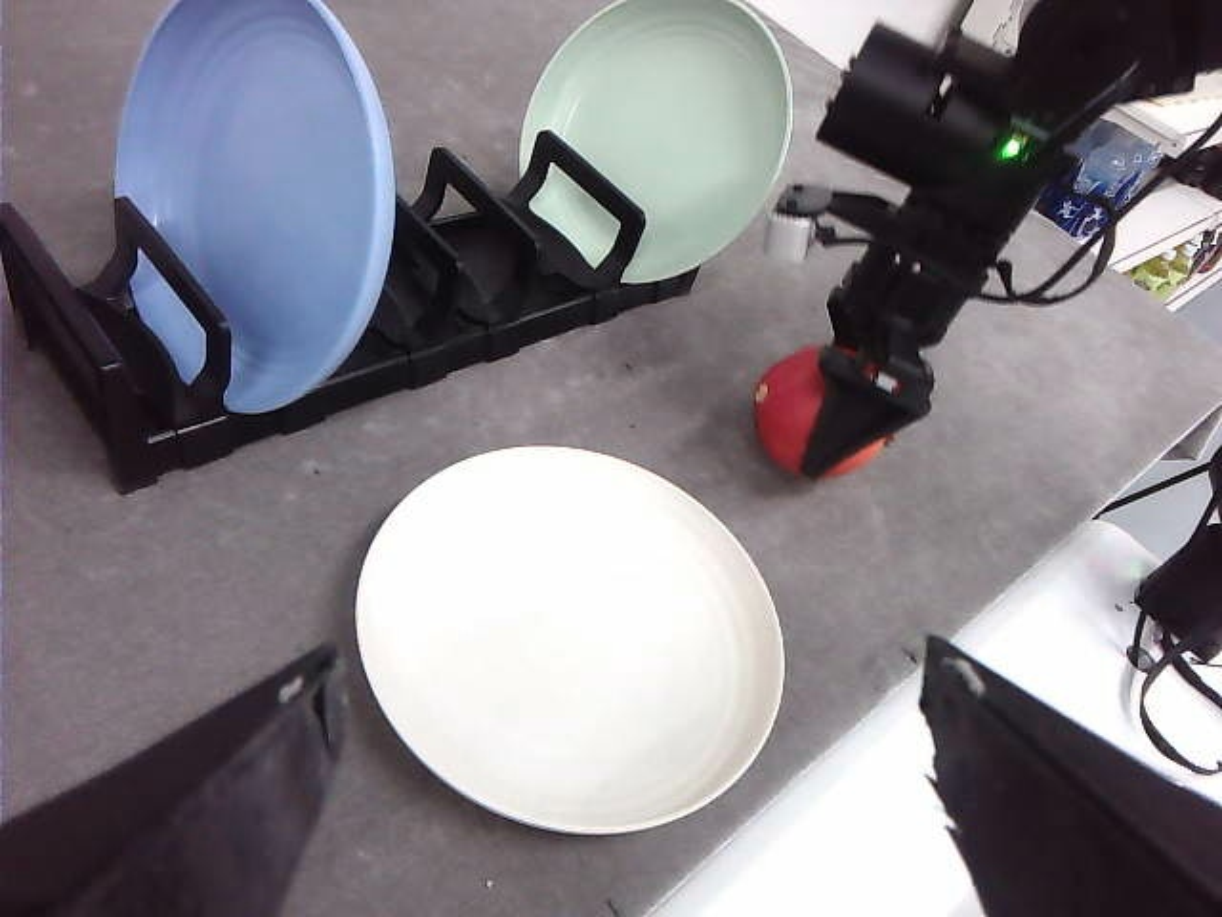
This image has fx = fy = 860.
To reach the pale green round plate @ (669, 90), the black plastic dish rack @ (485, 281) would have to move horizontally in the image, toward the right.
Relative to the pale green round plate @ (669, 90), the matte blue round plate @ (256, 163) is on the left in the image.
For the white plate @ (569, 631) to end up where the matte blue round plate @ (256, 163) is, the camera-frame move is 6.1 in to the left, 9.1 in up and 0.4 in forward.
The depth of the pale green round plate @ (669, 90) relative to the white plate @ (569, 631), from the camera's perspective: farther.
